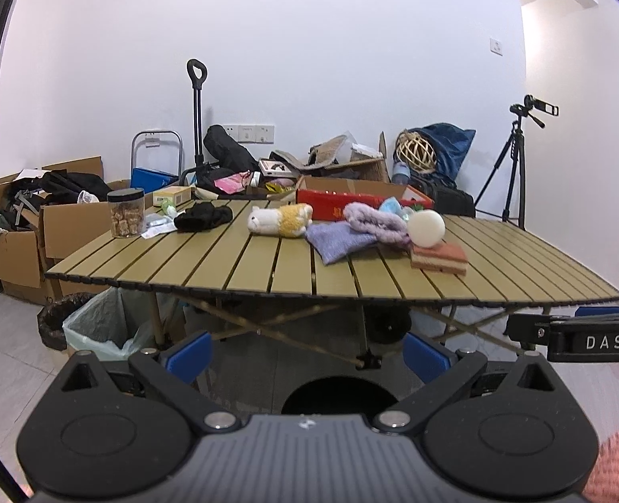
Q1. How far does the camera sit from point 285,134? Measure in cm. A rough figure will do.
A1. About 135cm.

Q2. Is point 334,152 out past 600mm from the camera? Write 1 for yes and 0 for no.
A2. 1

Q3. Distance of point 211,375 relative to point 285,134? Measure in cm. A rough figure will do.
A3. I get 110cm.

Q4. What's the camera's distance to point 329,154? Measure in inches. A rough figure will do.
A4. The camera is 42in from point 329,154.

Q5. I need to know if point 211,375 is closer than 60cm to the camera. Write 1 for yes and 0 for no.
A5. 0

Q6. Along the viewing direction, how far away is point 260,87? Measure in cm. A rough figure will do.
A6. I'd say 126cm.

